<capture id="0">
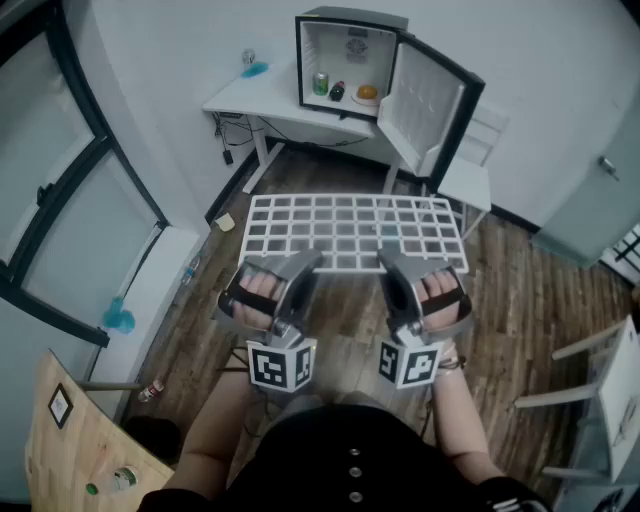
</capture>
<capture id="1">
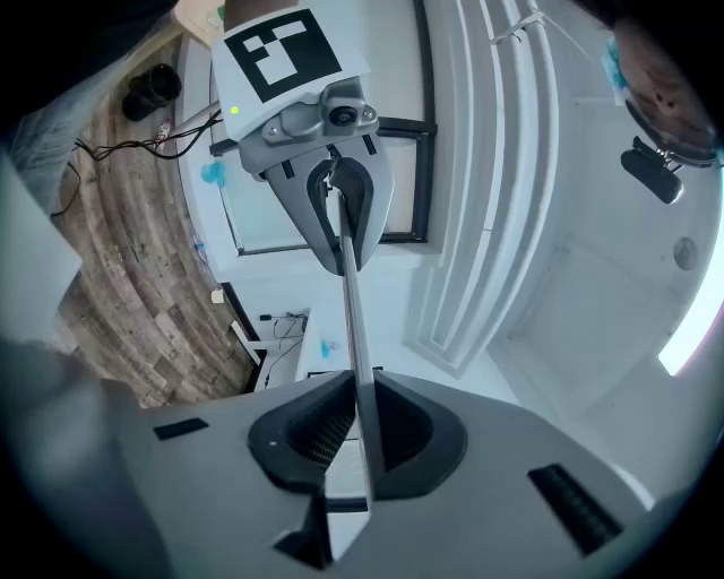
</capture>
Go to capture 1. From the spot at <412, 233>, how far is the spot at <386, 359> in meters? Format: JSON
{"estimate_m": 1.19}
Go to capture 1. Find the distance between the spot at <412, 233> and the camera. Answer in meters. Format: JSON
{"estimate_m": 1.35}
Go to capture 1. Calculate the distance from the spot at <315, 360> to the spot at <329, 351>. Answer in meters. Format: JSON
{"estimate_m": 0.38}
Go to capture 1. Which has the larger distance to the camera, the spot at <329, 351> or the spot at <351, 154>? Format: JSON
{"estimate": "spot at <329, 351>"}
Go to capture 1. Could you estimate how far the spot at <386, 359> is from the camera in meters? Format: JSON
{"estimate_m": 1.58}
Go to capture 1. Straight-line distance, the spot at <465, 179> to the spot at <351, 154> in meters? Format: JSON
{"estimate_m": 1.15}
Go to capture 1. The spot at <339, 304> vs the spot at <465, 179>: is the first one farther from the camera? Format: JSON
{"estimate": true}
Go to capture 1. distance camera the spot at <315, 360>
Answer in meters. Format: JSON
{"estimate_m": 1.19}
